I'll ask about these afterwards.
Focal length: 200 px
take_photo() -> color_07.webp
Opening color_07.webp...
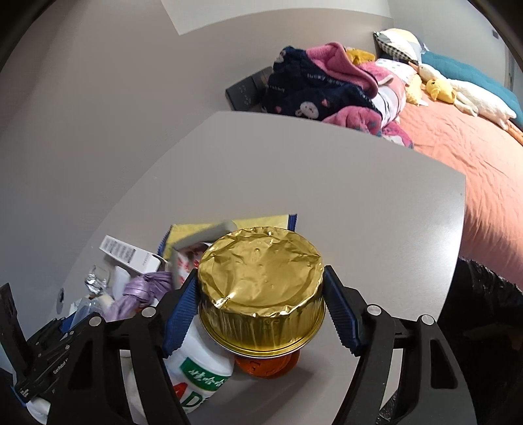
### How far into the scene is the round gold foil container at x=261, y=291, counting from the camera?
About 4 inches.

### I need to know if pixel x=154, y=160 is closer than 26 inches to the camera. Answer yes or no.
Yes.

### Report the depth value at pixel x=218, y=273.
About 4 inches.

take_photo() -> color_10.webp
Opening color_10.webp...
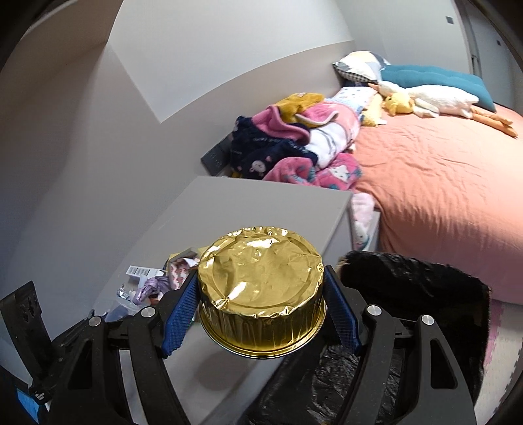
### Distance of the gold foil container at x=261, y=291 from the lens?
About 4 inches.

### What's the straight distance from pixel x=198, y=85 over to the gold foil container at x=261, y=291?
About 27 inches.

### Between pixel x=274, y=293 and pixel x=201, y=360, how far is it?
About 9 inches.

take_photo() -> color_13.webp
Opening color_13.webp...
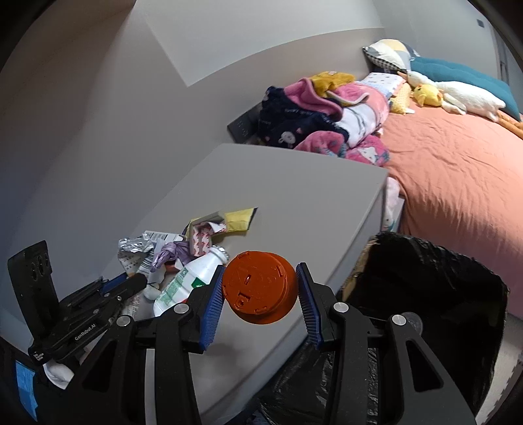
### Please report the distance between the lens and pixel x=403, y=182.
About 22 inches.

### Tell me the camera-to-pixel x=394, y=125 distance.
About 29 inches.

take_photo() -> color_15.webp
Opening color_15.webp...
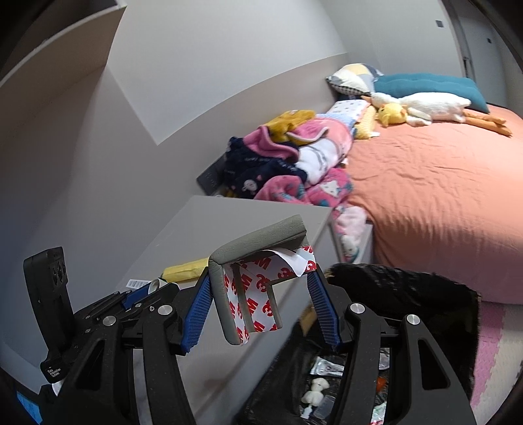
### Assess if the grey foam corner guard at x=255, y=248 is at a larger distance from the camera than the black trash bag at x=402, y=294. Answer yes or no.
No.

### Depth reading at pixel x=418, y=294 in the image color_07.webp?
About 4 inches.

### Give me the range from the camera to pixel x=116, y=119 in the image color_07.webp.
About 10 inches.

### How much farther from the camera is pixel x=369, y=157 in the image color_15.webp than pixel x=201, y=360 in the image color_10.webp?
24 inches.

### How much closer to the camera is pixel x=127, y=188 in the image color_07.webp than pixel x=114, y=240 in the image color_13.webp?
4 inches.

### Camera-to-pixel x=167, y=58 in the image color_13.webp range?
About 15 inches.

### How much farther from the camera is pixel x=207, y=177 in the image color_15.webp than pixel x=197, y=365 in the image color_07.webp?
23 inches.

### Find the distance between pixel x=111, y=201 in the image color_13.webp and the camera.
About 17 inches.

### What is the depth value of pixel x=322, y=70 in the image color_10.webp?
About 42 inches.

